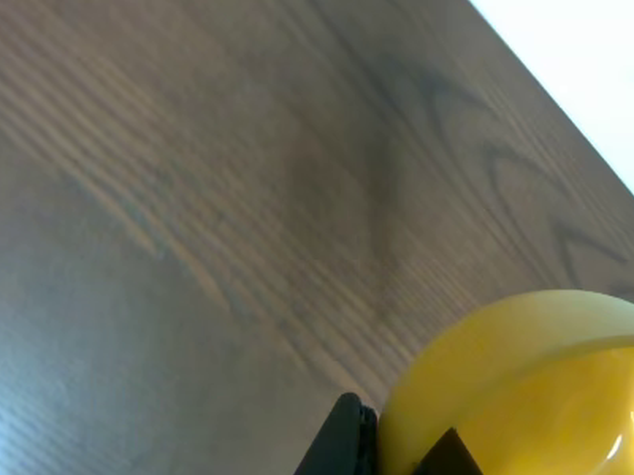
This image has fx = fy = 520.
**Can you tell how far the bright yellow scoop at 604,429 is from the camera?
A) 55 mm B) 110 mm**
B)

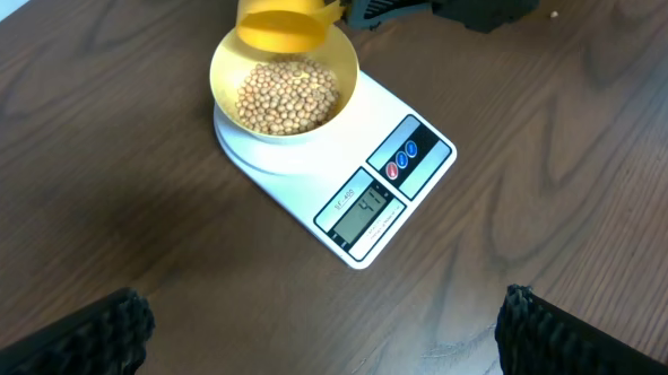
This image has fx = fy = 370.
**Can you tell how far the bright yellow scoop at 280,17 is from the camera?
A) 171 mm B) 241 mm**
B)

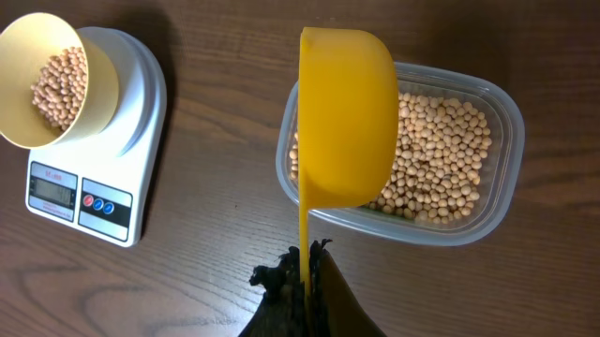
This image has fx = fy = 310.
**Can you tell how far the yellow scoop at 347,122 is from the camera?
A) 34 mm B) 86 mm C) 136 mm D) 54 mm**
B)

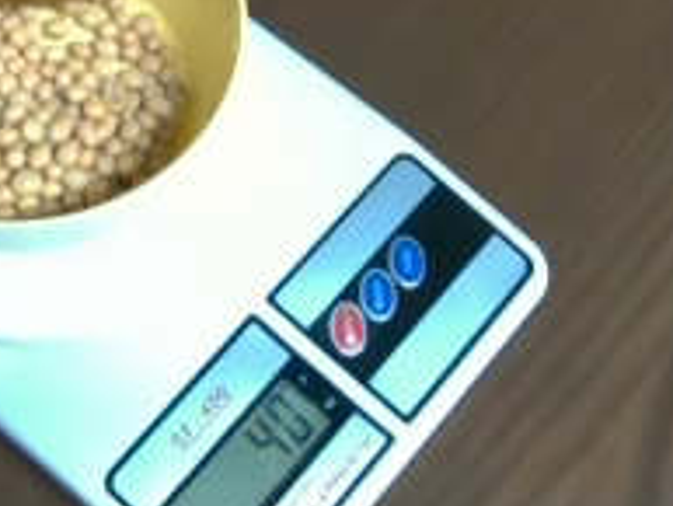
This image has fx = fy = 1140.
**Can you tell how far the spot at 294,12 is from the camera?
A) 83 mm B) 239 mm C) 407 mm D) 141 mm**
C)

